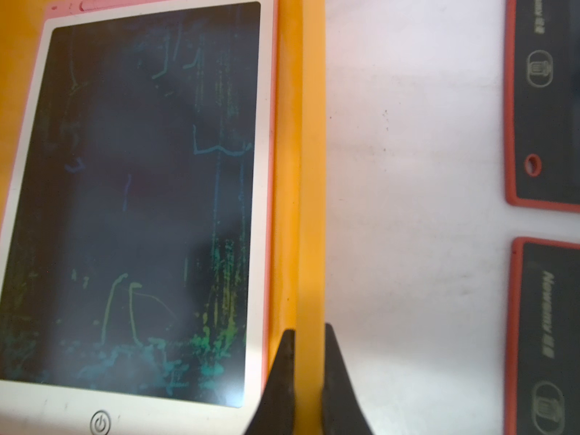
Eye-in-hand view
Input: How far does the surface at <100, 252> lie from the point of view of this shot (centimetres)? Tell me briefly.
Output: Roughly 14.9 centimetres.
Input: What's the depth of the surface at <240, 386> in this frame (centimetres)? Tell me briefly.
Output: 13.0 centimetres, roughly.
Input: Depth of the surface at <264, 20> from the viewer (centimetres)? Tell me briefly.
Output: Approximately 15.3 centimetres.
Input: I need to know if the surface at <508, 231> is closer than 6.8 centimetres to the camera. Reply YES or NO.
Output: NO
Input: Distance of the surface at <205, 175> from the lens (centimetres)? Tell me briefly.
Output: That's 14.6 centimetres.
Input: I need to know if the surface at <558, 36> is closer than 5.2 centimetres to the camera. Reply YES or NO.
Output: NO
